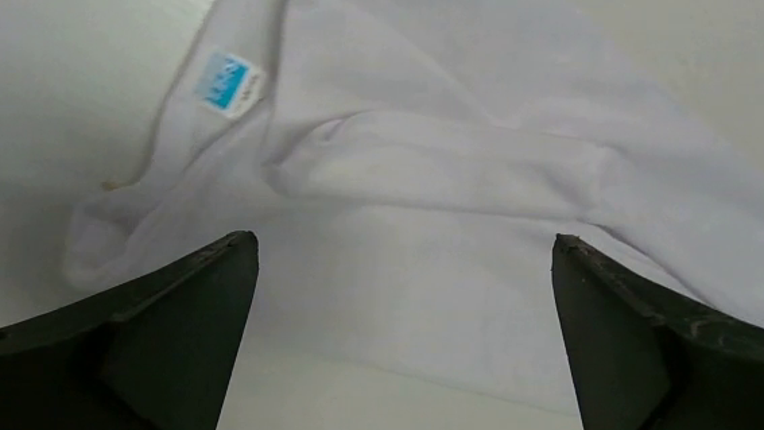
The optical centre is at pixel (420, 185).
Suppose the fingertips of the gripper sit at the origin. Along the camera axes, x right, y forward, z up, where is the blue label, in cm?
(-7.6, 7.1, 6.4)
